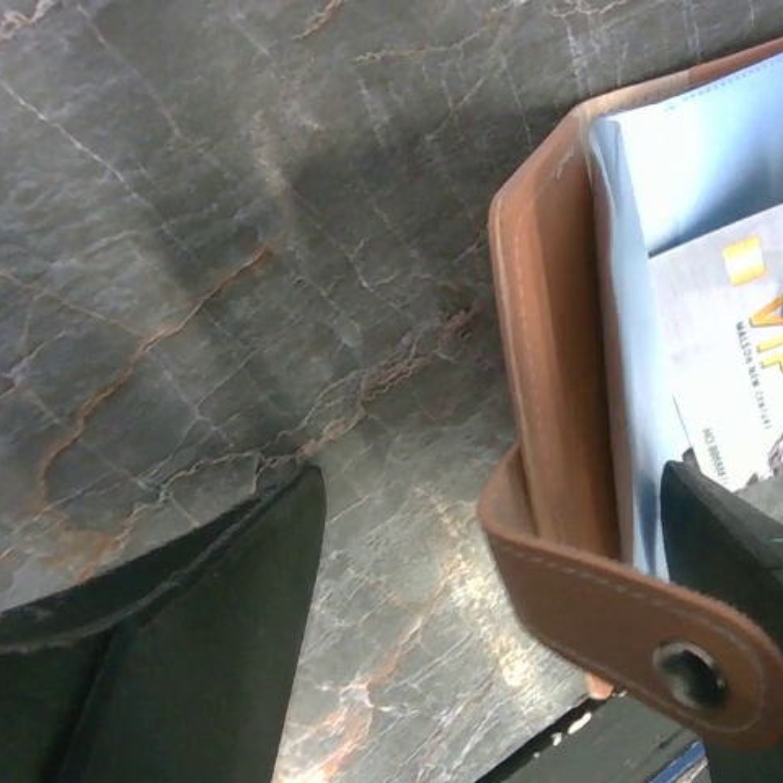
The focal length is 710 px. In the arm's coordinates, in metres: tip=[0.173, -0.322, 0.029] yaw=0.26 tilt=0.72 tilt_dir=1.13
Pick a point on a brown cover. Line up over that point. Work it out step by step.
Brown cover: at (606, 612)
Where the gripper would land: (444, 445)
Gap right in the image ≈ -0.016 m, ignoring height (the point only appears right of the landing spot because of the viewpoint)
Gap up in the image ≈ 0.011 m, ignoring height (the point only appears below the landing spot because of the viewpoint)
Image right, in the arm's axes = (cos(yaw), sin(yaw)) = (cos(0.26), sin(0.26)) = (0.966, 0.257)
Image up, in the arm's axes = (-sin(yaw), cos(yaw)) = (-0.257, 0.966)
Move = gap right × image right + gap up × image up = -0.016 × (0.966, 0.257) + 0.011 × (-0.257, 0.966) = (-0.018, 0.007) m
New position = tip + move = (0.173, -0.322) + (-0.018, 0.007) = (0.155, -0.315) m
Length of the move = √((-0.018)² + 0.007²) = 0.019 m
Lined up already (within 0.02 m)? 0.019 < 0.02, so yes
